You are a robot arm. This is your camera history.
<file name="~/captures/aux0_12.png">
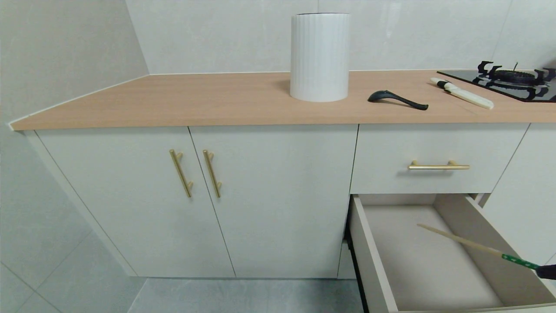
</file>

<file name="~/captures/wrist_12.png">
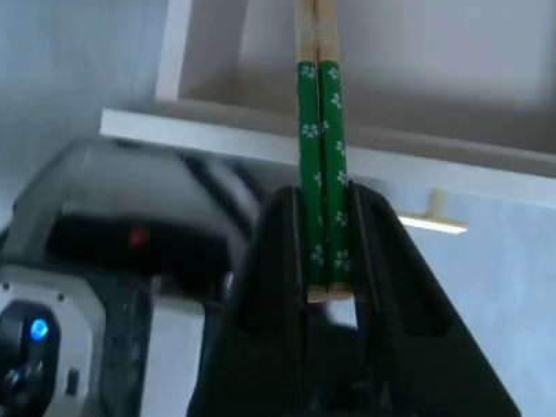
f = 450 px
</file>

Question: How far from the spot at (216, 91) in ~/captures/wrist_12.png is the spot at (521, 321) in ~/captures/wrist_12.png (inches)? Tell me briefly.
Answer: Close to 24.9 inches.

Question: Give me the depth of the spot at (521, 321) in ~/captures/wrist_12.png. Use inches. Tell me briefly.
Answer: 28.8 inches or so.

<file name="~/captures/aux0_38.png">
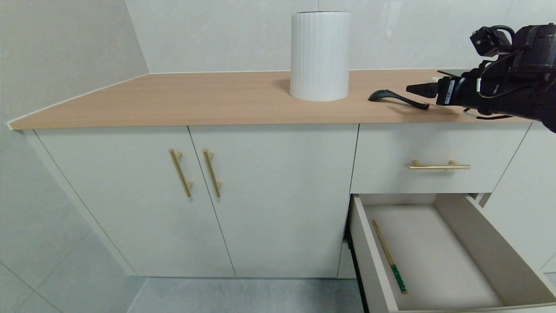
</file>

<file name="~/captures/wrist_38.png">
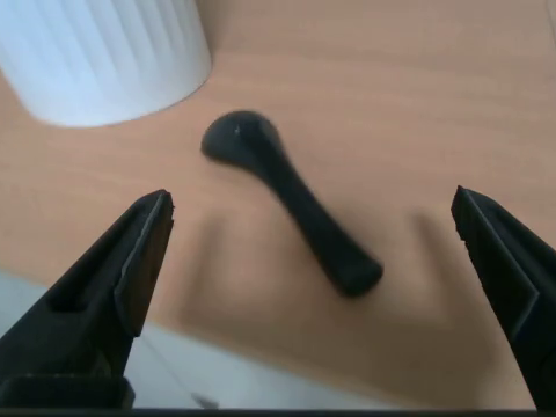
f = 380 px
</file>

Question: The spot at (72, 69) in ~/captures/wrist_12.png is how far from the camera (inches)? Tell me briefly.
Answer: About 36.4 inches from the camera.

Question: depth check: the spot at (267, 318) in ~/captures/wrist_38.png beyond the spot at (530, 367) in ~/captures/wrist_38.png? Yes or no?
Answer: yes

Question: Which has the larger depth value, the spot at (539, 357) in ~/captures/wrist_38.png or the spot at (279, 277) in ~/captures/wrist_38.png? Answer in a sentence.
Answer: The spot at (279, 277) in ~/captures/wrist_38.png, it's more distant.

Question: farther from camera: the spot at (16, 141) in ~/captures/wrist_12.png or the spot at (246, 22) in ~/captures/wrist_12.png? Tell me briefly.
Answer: Farther: the spot at (16, 141) in ~/captures/wrist_12.png

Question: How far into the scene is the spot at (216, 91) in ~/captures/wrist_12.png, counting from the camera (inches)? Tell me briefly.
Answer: Approximately 16.8 inches.

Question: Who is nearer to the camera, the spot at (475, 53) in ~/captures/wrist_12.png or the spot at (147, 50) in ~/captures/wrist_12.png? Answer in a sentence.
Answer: The spot at (475, 53) in ~/captures/wrist_12.png is nearer the lens.

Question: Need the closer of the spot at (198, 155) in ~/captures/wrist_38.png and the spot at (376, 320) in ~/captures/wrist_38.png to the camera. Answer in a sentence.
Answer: The nearer one is the spot at (376, 320) in ~/captures/wrist_38.png.

